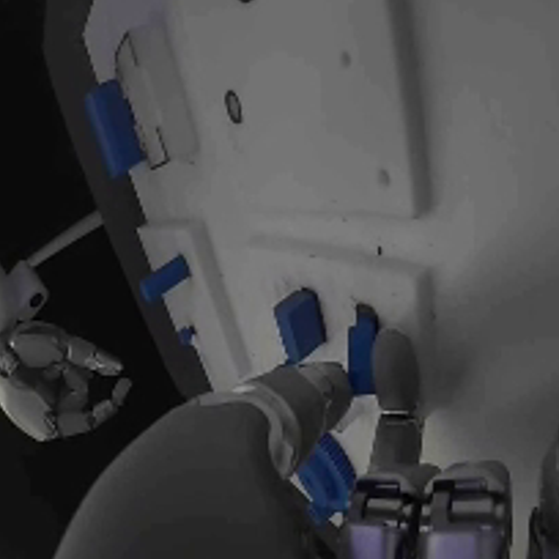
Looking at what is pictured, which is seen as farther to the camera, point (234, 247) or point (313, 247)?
point (234, 247)

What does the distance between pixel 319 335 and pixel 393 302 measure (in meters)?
0.05

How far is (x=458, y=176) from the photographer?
0.10 metres

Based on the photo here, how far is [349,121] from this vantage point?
117 mm

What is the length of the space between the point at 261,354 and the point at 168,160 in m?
0.13

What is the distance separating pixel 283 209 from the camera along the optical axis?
0.547 ft

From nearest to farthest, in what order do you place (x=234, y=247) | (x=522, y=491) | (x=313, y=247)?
1. (x=522, y=491)
2. (x=313, y=247)
3. (x=234, y=247)

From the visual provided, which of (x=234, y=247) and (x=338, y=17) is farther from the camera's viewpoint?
(x=234, y=247)

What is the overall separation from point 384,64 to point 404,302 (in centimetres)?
6.2

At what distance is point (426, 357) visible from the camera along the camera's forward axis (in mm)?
127

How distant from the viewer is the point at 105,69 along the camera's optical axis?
1.053 feet

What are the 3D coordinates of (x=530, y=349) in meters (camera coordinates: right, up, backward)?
(0.075, -0.012, -0.095)

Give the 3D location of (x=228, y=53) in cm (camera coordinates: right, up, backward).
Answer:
(-2.2, 7.8, -15.5)

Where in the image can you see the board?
(453, 15)

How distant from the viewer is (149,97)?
0.708ft

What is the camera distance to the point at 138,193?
1.223 feet

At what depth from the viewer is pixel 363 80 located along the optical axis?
0.349ft

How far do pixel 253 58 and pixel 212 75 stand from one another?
36 mm
